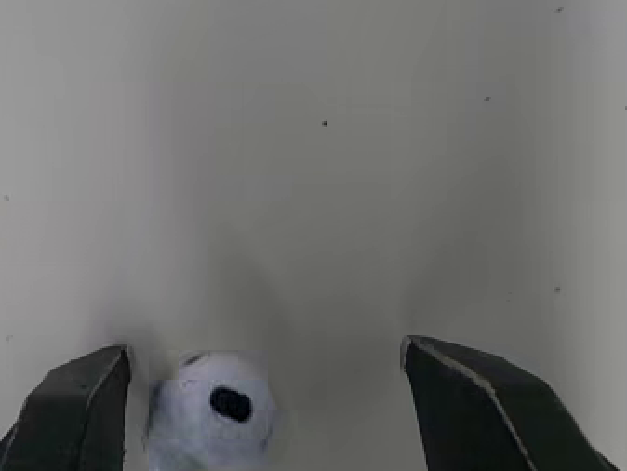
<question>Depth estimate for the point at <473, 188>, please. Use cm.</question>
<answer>10.4 cm</answer>
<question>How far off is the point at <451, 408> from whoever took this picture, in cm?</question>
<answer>8.7 cm</answer>
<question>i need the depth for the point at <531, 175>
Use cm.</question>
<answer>10.6 cm</answer>
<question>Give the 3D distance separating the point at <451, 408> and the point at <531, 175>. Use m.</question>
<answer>0.037 m</answer>
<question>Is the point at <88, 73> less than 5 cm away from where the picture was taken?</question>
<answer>no</answer>
